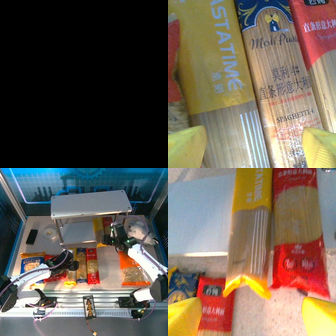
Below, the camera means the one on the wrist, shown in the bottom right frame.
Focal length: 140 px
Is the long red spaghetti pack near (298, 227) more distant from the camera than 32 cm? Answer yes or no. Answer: No.
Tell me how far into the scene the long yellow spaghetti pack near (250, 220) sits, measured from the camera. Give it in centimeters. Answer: 23.6 cm.
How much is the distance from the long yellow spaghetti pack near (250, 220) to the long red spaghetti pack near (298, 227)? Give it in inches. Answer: 3.1 in.
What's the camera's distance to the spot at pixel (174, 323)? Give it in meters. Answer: 0.061 m.
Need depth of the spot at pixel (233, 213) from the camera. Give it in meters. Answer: 0.256 m.
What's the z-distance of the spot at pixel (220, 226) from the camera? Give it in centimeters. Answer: 28.2 cm.
